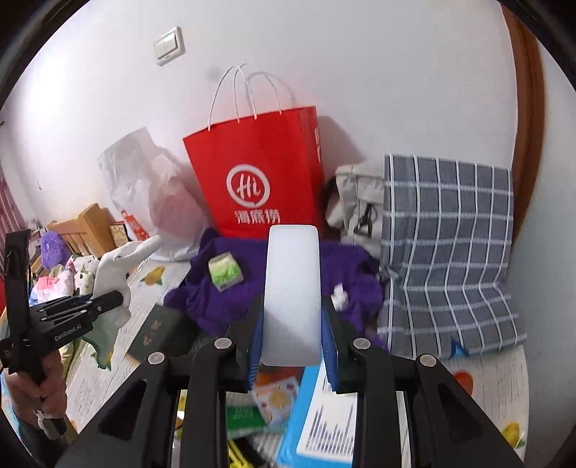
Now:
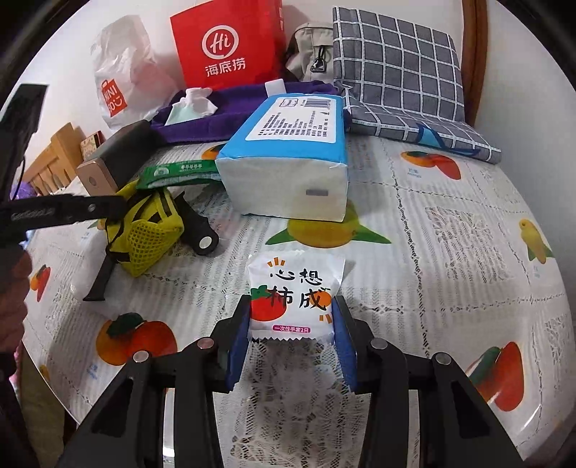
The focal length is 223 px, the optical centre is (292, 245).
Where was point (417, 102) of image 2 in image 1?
[461, 274]
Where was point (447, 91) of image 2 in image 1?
[495, 253]
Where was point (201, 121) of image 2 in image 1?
hidden
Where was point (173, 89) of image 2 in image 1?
[202, 224]
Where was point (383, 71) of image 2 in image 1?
[434, 251]
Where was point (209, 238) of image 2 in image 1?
out of view
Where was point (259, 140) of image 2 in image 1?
[306, 454]
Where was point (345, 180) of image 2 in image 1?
out of view
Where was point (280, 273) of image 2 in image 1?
out of view
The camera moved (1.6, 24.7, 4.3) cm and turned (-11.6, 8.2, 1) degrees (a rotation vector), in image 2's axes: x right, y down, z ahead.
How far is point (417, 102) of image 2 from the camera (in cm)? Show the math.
In image 1: (461, 274)
Lens distortion: too large to triangulate
Depth ≈ 29.9 cm
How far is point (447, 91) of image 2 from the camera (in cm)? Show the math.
In image 1: (495, 253)
Lens distortion: too large to triangulate
Depth ≈ 26.9 cm
